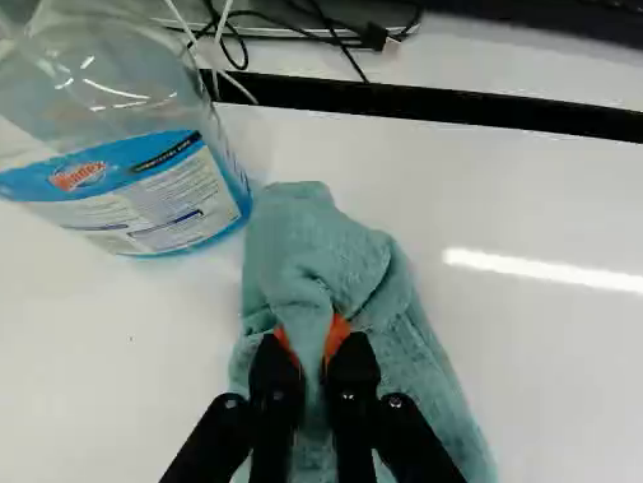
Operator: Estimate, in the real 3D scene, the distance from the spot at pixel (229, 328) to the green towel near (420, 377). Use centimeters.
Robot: 12.9 cm
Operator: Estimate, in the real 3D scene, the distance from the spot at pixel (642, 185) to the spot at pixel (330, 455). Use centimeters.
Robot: 30.7 cm
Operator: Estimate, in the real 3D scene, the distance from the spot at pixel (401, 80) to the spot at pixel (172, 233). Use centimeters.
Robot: 21.8 cm
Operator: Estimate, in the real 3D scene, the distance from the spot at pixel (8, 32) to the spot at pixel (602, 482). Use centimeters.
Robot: 56.5 cm
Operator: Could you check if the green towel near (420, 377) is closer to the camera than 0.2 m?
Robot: yep
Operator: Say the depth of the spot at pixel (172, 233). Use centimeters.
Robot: 18.2 cm
